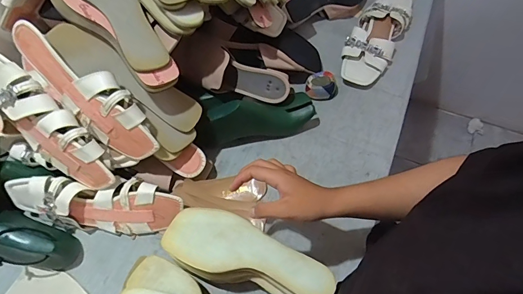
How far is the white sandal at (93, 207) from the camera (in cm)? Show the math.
Opposite edges: (11, 201), (183, 208)
True size ~ 28.7 cm
Apparent size = sqrt((183 - 11)**2 + (208 - 201)**2) = 172 px
Focal length ~ 360 px
Depth = focal length * true size / apparent size = 360 * 28.7 / 172 = 60.1 cm
